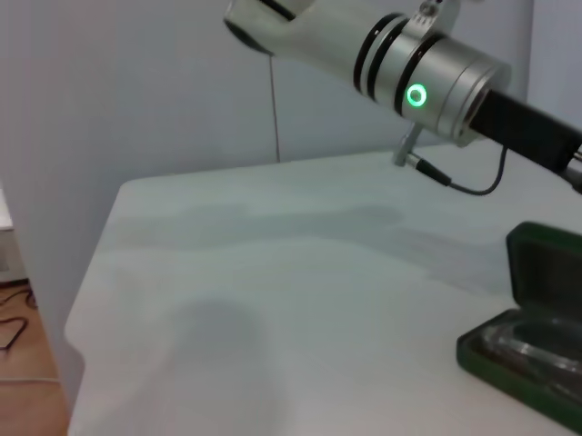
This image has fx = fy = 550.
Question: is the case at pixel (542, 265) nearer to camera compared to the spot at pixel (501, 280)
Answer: Yes.

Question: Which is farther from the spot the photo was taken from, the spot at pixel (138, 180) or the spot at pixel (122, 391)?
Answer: The spot at pixel (138, 180) is the farther one.

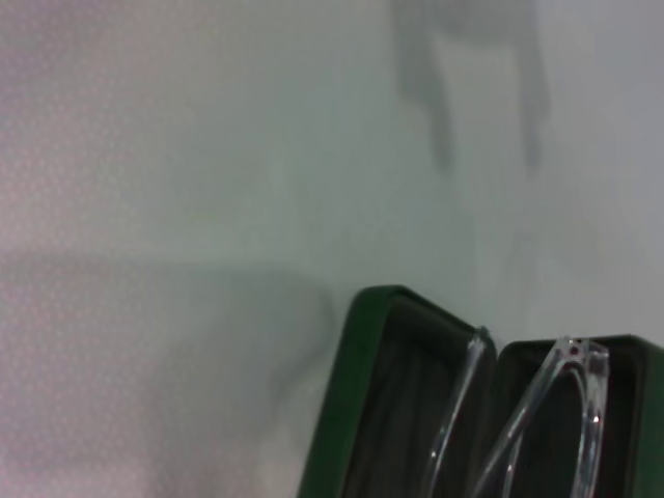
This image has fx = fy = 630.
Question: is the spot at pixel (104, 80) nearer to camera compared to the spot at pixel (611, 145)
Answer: Yes.

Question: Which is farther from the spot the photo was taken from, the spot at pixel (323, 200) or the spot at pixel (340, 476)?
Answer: The spot at pixel (323, 200) is the farther one.

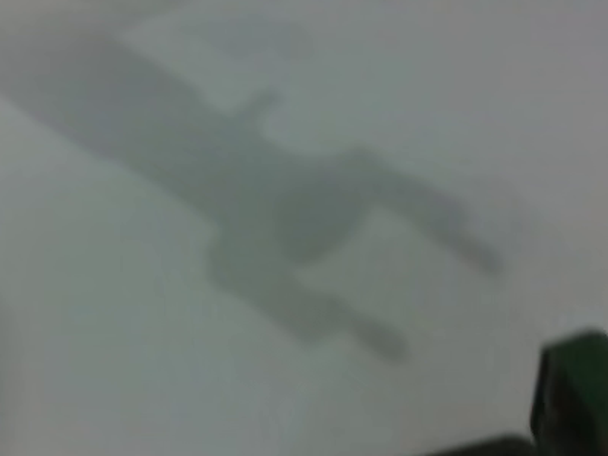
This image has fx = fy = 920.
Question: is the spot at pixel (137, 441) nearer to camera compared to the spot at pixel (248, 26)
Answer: Yes.

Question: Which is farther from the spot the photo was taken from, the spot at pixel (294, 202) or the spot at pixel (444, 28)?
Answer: The spot at pixel (444, 28) is the farther one.

